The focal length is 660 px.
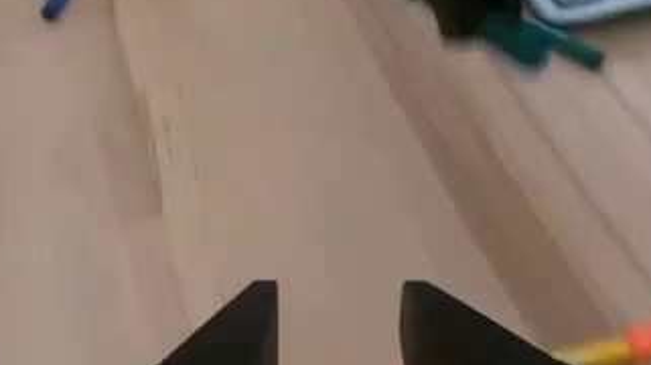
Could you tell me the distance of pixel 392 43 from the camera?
320mm

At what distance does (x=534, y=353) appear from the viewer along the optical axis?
0.258ft

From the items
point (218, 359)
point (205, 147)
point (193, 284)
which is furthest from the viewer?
point (205, 147)

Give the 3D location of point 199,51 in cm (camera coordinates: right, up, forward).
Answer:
(-6.3, 6.4, 32.2)

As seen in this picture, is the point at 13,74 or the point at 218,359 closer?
the point at 218,359

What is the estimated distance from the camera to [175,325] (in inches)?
9.34

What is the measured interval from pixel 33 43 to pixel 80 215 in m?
0.12

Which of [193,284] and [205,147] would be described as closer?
[193,284]

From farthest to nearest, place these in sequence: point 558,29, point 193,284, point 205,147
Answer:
point 558,29 → point 205,147 → point 193,284

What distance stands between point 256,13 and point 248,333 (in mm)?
279

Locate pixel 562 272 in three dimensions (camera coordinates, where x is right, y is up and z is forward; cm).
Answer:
(8.7, -3.3, 24.4)

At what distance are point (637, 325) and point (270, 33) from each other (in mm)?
208

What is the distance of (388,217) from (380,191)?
0.51 inches

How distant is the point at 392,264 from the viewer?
0.25m

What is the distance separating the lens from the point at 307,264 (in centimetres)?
25.0

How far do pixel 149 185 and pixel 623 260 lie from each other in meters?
0.19

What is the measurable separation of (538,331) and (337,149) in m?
0.11

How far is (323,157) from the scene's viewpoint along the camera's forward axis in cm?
28.1

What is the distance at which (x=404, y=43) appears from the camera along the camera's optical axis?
0.32 meters

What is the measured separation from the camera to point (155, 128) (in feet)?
0.96

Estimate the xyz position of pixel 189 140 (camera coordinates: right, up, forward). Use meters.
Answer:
(-0.061, 0.018, 0.289)

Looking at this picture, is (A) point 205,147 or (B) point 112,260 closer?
(B) point 112,260

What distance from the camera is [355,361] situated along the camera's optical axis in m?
0.23
